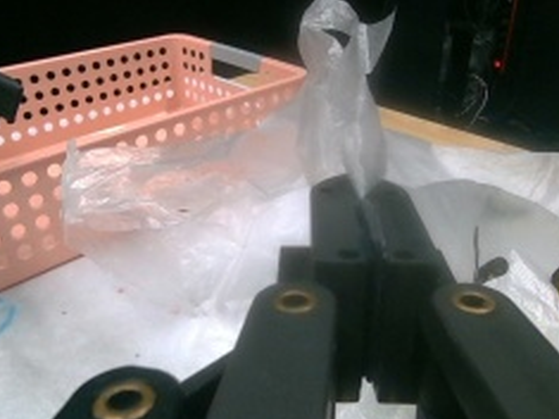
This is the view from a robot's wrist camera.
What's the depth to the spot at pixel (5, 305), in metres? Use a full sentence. The z-distance from the camera to the spot at pixel (5, 305) is 0.324 m.
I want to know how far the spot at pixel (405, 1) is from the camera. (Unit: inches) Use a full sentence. The camera sees the spot at pixel (405, 1) at a depth of 65.9 in.
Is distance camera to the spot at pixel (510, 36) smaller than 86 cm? No
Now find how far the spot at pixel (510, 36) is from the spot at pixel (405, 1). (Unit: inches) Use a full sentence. The 3D distance between the spot at pixel (405, 1) and the spot at pixel (510, 36) comes to 20.7 in.
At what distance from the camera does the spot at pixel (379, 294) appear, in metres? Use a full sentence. In camera coordinates, the spot at pixel (379, 294) has a depth of 0.080 m.
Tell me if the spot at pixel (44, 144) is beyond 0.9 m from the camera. No
